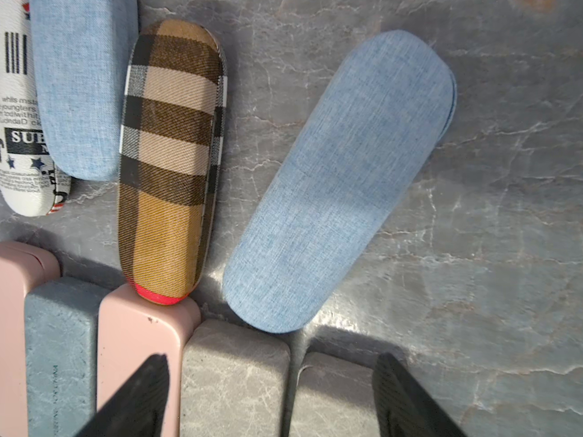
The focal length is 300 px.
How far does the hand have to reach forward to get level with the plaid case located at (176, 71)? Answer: 107 millimetres
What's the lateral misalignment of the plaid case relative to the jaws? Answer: left by 48 millimetres
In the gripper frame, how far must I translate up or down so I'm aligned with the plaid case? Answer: up by 74 millimetres
